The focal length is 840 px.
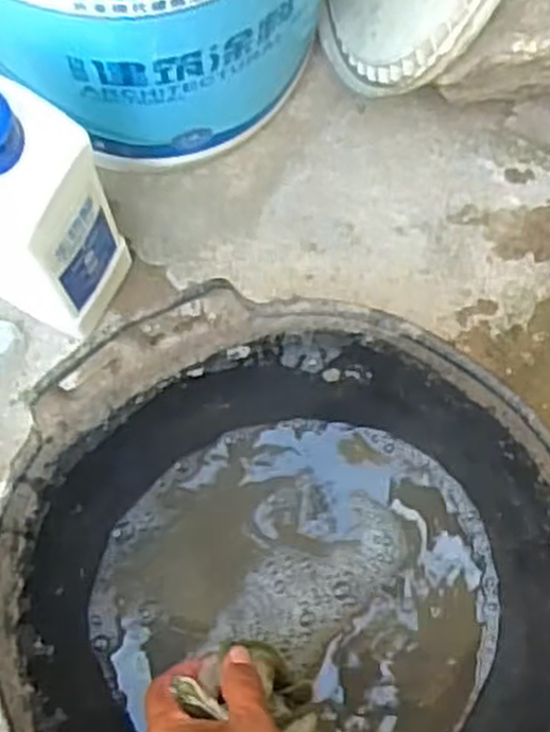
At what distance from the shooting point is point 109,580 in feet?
1.964

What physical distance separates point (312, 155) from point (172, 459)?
272 mm

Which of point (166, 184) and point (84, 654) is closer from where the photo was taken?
point (84, 654)

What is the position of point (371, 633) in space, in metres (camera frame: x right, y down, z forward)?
(0.070, 0.198, 0.595)

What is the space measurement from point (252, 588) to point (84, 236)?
0.266 m

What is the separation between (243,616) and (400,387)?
0.202 meters

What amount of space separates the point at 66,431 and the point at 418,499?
10.16 inches

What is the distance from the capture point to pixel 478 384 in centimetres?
53.4

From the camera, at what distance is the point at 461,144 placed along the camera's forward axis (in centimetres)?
71.9

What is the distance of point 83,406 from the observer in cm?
51.1

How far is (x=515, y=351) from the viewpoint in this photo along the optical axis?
693 mm

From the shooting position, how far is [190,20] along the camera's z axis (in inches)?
20.00

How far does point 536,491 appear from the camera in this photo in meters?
0.552

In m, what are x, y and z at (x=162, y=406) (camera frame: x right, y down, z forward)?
(-0.076, 0.030, 0.588)

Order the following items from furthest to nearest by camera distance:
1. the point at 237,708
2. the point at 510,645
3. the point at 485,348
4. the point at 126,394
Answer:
the point at 485,348
the point at 510,645
the point at 126,394
the point at 237,708

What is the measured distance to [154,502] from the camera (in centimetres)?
61.6

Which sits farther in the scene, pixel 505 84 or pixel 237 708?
pixel 505 84

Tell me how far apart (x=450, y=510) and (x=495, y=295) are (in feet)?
0.639

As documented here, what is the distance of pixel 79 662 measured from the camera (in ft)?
1.855

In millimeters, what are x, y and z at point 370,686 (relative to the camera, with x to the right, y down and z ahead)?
(69, 235, 583)

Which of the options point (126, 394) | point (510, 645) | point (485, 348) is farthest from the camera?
point (485, 348)

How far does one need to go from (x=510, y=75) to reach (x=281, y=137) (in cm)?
18.5

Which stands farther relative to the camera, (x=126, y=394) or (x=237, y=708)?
(x=126, y=394)
